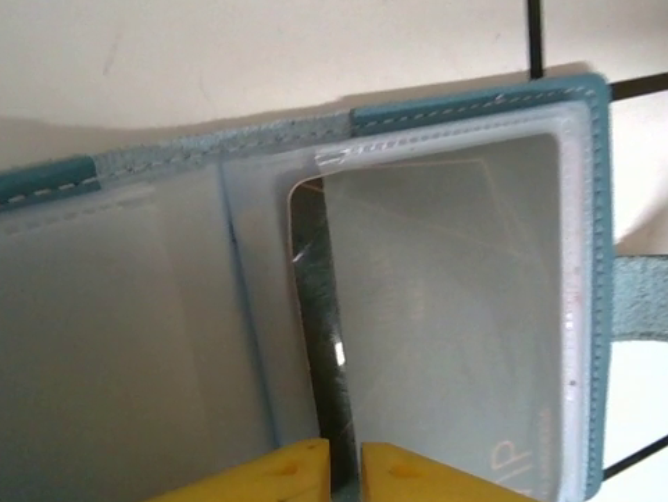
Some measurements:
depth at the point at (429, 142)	9.2 centimeters
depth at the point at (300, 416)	9.4 centimeters
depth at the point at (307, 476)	7.5 centimeters
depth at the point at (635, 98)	12.0 centimeters
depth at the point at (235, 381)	8.9 centimeters
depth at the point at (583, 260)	11.6 centimeters
